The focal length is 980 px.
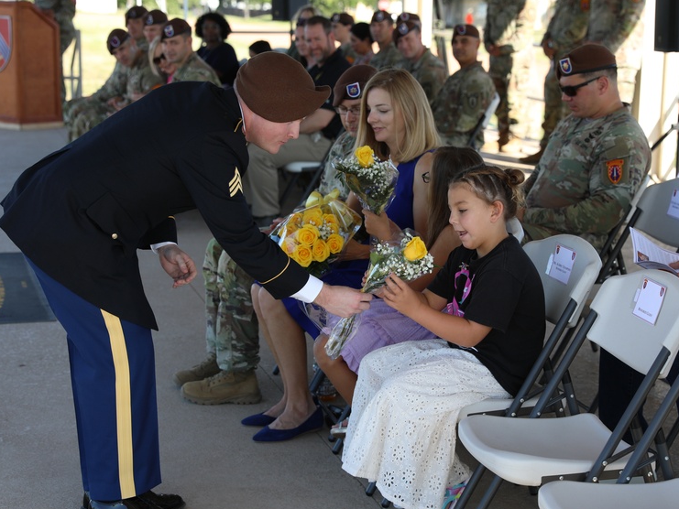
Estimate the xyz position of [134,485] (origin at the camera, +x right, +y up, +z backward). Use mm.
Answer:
(-648, -731, -3077)

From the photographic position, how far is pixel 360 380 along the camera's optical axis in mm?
3202

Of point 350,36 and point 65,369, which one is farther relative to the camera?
point 350,36

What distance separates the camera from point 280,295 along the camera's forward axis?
294 cm

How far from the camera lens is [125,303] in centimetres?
291

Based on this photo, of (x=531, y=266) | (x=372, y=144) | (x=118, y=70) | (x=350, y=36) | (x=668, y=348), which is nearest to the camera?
(x=668, y=348)

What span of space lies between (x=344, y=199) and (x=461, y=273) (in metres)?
0.98

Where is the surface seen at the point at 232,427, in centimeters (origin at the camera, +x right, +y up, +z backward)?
(-43, -70, -392)

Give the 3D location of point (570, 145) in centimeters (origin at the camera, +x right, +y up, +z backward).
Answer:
(101, 48, -426)

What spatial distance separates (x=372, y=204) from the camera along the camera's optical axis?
3.49 meters

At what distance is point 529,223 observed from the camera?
429 centimetres

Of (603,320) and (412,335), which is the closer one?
(603,320)

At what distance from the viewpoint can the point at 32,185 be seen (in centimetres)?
289

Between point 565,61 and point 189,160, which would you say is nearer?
point 189,160

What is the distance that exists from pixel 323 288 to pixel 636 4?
5877mm

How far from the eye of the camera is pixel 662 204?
13.7 feet

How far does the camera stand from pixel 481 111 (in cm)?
756

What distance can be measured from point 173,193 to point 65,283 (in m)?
0.41

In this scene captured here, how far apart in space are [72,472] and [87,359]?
76 centimetres

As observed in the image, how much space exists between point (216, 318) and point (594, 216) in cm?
168

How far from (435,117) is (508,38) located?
3451 mm

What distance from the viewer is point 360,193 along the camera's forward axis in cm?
345

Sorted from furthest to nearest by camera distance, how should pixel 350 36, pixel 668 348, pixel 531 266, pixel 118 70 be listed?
pixel 350 36
pixel 118 70
pixel 531 266
pixel 668 348
